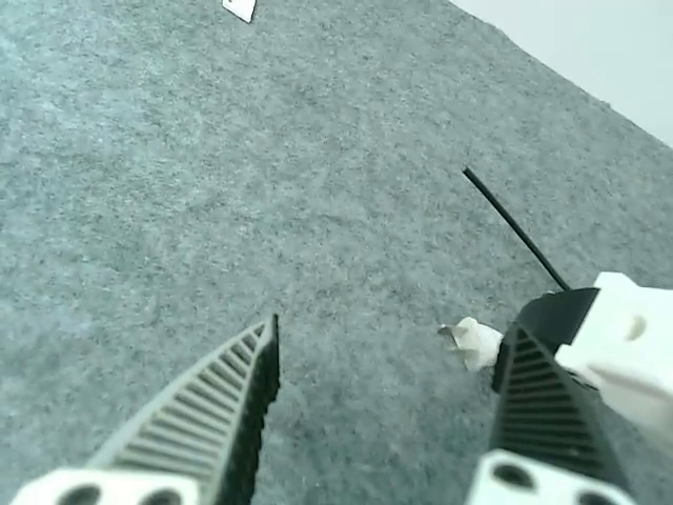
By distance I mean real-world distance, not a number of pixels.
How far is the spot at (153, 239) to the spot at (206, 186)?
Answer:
33 millimeters
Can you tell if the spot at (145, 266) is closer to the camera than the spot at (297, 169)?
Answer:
Yes
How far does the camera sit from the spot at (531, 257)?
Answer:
241 millimeters
